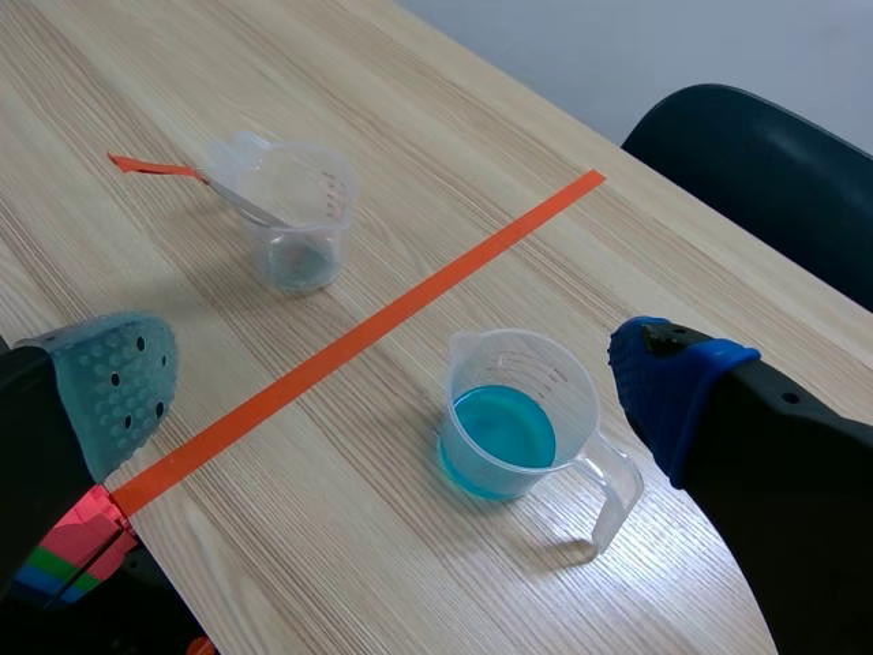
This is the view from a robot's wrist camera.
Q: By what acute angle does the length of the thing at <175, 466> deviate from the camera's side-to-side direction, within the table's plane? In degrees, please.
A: 45°.
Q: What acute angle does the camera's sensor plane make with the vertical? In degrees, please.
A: 54°.
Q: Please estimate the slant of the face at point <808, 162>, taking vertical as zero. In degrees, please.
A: 48°.
